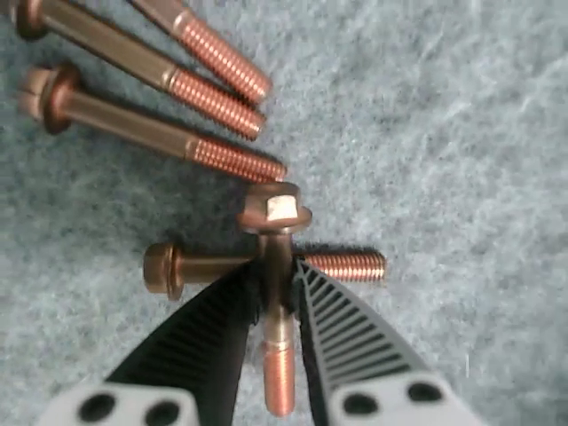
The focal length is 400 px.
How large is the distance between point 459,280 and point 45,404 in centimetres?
15.6

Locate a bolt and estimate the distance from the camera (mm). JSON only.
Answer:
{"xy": [279, 214], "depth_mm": 107}

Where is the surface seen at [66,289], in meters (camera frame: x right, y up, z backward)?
(-0.074, -0.026, -0.137)

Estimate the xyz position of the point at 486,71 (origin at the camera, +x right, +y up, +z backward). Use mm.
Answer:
(57, 39, -112)

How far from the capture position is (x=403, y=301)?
133 millimetres

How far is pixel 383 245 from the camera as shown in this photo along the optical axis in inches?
5.03

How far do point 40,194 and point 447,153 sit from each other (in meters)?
0.127

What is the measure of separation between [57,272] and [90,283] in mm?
11

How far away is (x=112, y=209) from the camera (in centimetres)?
12.8

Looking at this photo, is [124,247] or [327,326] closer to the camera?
[327,326]

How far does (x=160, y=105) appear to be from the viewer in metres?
0.119

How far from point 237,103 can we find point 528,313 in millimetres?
114

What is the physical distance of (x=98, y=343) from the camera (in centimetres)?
14.2

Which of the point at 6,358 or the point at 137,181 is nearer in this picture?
the point at 137,181

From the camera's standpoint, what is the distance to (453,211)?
12.4 cm

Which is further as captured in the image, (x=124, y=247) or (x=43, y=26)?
(x=124, y=247)

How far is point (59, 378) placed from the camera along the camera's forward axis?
0.482ft

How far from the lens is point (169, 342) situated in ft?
0.301
